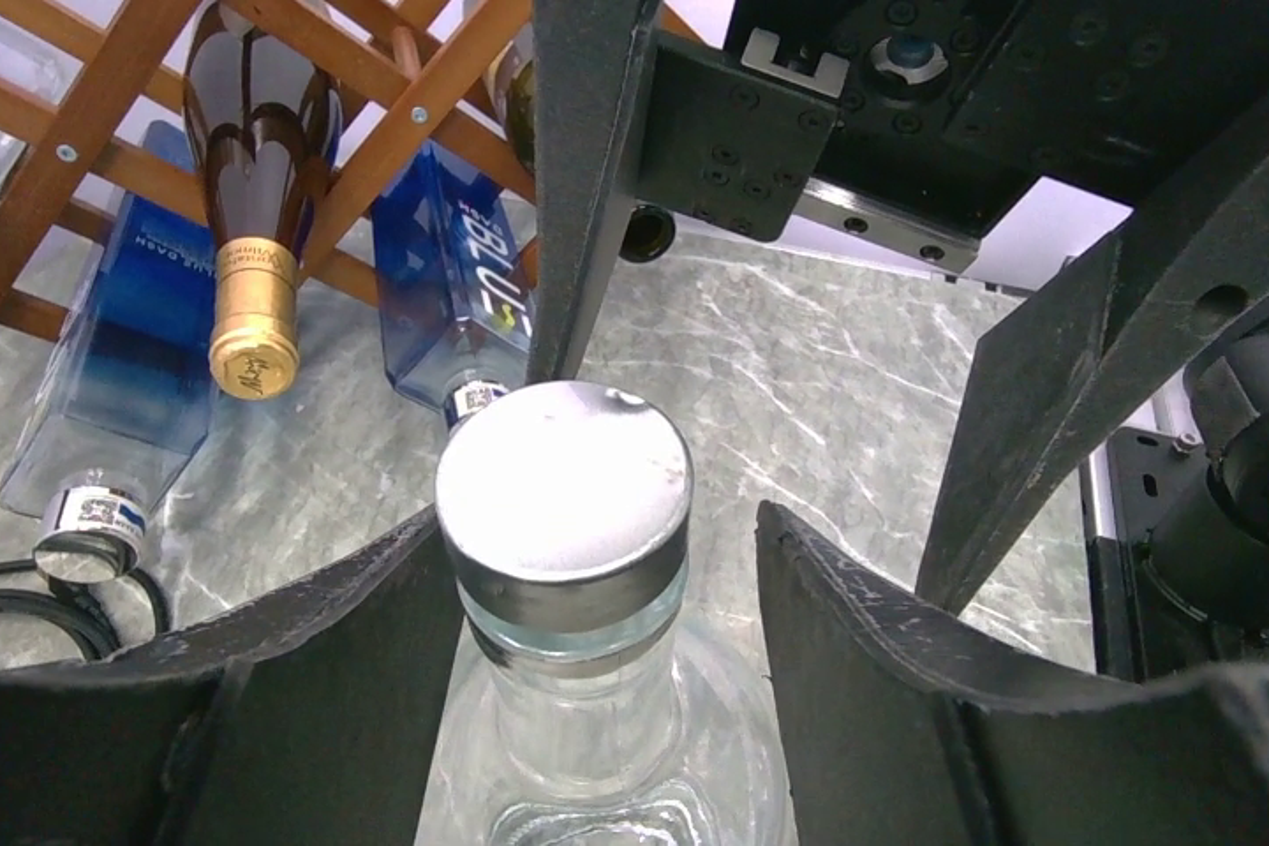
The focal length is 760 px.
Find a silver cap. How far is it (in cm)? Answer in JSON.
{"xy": [566, 467], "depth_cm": 10.6}
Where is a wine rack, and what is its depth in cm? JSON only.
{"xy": [406, 71], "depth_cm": 38.6}
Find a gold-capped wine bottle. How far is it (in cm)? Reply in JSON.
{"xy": [259, 96], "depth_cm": 36.1}
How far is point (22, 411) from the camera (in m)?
0.438
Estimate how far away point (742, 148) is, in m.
0.166
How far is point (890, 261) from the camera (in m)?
0.564
